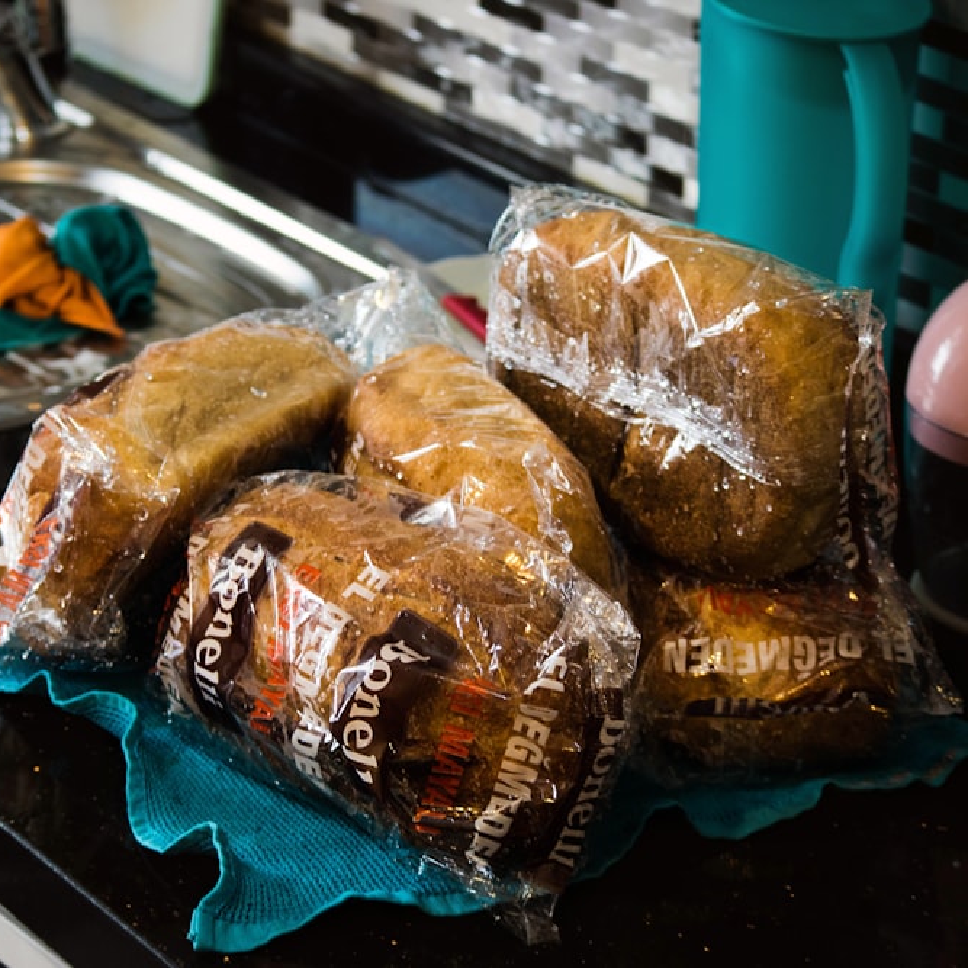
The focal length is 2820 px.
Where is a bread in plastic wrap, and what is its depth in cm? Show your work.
Location: (409, 668)
Endpoints: (192, 542), (610, 785)
Size in pixels = sqrt((610 - 192)**2 + (785 - 542)**2) = 484 px
Actual size ~ 20.3 cm
Depth = focal length * actual size / size in pixels = 2820 * 20.3 / 484 = 118.3 cm
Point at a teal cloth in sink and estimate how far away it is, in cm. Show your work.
Location: (109, 256)
Endpoints: (74, 209), (150, 314)
Size in pixels = sqrt((150 - 74)**2 + (314 - 209)**2) = 130 px
Actual size ~ 8.1 cm
Depth = focal length * actual size / size in pixels = 2820 * 8.1 / 130 = 175.7 cm
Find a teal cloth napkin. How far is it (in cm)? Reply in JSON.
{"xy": [234, 819], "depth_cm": 124.5}
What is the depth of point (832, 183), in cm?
151.1
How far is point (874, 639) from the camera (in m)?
1.242
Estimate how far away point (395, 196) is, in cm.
191.6
